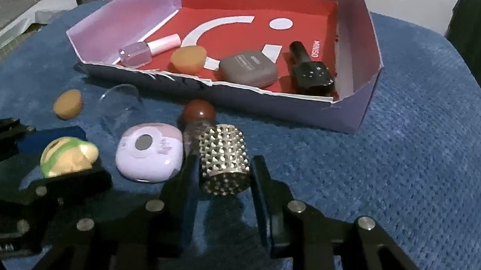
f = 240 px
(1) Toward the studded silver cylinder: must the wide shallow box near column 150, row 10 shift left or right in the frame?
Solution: right
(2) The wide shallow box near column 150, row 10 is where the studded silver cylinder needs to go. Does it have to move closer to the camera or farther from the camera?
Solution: farther
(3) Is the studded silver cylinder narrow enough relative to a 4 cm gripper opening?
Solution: yes
